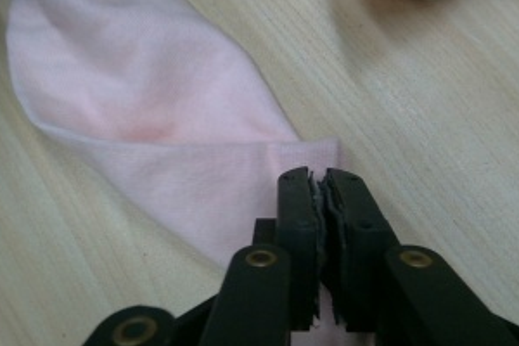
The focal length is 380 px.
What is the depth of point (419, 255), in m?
0.071
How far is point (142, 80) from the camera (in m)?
0.127
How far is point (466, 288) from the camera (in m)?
0.062
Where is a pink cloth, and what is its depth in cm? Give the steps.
Pixel: (140, 87)
Endpoints: (93, 165), (217, 30)
Apparent size = √((217 − 93)² + (165 − 30)²) = 183 px
True size ≈ 6.2 cm
Distance from the camera = focal length × true size / apparent size = 380 × 6.2 / 183 = 12.9 cm
